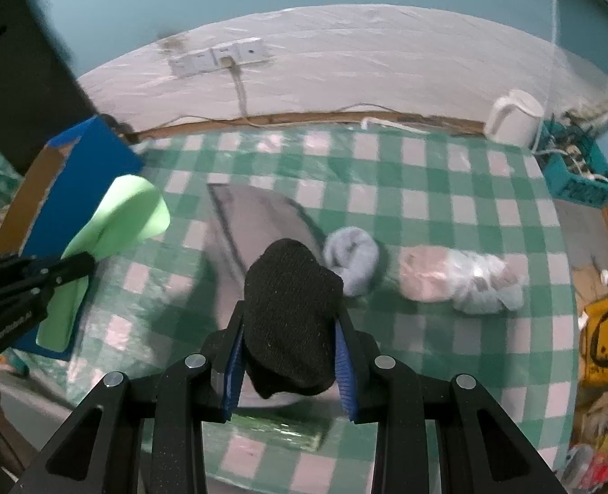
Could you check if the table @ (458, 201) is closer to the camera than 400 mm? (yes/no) Yes.
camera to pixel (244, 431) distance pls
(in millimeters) About 197 mm.
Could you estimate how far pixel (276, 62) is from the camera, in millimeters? About 702 mm.
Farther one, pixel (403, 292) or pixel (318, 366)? Pixel (403, 292).
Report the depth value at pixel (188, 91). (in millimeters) About 814 mm.
